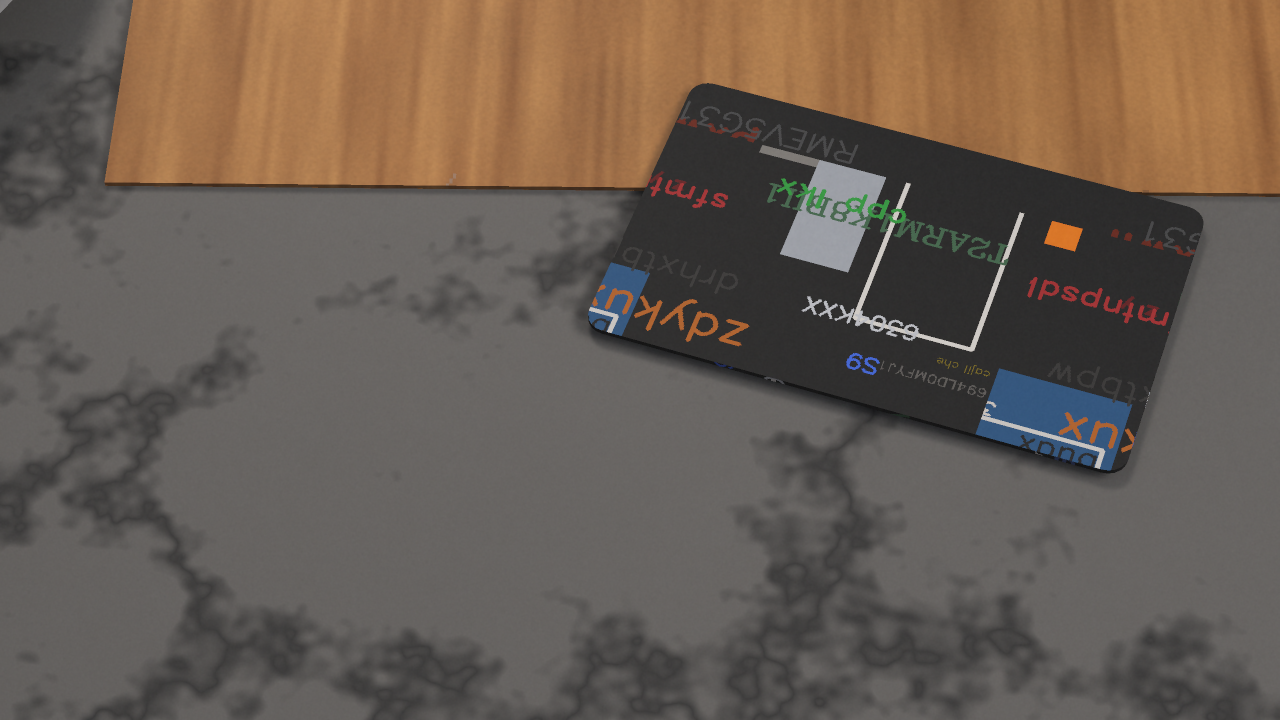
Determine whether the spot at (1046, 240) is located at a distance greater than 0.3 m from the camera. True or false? true
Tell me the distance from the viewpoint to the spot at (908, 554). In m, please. 0.469 m
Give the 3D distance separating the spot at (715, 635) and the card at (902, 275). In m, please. 0.072 m
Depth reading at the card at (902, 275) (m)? 0.498 m
